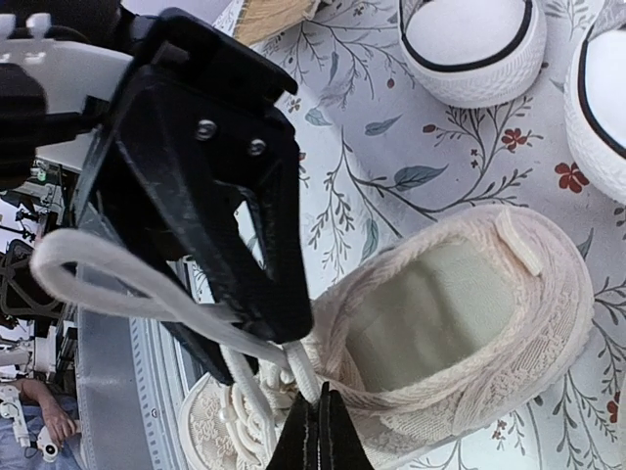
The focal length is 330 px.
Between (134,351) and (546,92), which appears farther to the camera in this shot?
(134,351)

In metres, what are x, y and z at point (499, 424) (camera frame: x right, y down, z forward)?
(0.082, 0.085, 0.115)

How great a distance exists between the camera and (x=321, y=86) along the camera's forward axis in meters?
0.248

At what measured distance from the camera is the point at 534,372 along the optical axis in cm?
7.6

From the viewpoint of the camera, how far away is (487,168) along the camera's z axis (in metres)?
0.150

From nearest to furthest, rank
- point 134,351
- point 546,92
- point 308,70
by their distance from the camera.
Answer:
1. point 546,92
2. point 308,70
3. point 134,351

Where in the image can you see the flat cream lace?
[294, 367]

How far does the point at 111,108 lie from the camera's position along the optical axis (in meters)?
0.095

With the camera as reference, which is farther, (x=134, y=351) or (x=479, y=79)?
(x=134, y=351)

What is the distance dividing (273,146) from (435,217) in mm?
95

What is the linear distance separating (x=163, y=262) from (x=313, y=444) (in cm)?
6.8

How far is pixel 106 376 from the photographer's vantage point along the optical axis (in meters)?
0.434

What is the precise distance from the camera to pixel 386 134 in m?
0.195

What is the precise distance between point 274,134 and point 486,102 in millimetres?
101

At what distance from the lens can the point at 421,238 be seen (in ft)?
0.265

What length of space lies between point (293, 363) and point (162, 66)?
3.95 inches

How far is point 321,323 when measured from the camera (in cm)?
10.8

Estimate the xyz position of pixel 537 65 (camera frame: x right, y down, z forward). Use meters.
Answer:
(0.105, -0.079, 0.119)
